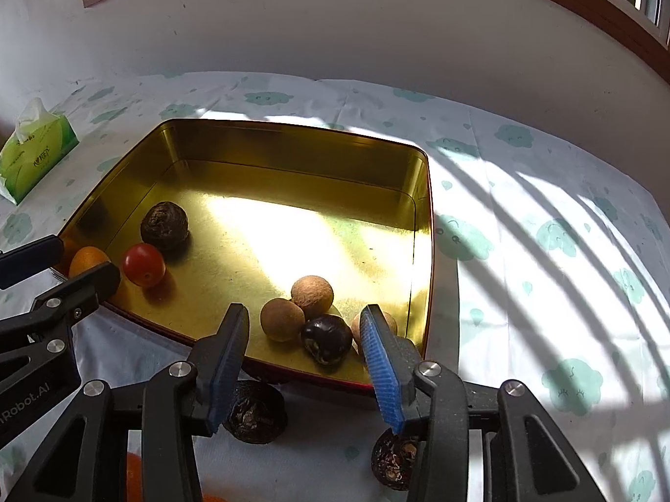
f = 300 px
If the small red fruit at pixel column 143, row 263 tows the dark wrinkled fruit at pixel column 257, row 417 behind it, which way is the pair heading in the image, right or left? Left
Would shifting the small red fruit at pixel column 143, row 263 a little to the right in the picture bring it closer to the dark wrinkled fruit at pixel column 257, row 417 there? Yes
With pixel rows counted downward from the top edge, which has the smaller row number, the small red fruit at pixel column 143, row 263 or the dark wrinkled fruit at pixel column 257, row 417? The small red fruit
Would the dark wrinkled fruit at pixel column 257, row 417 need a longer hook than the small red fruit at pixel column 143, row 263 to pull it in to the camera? No
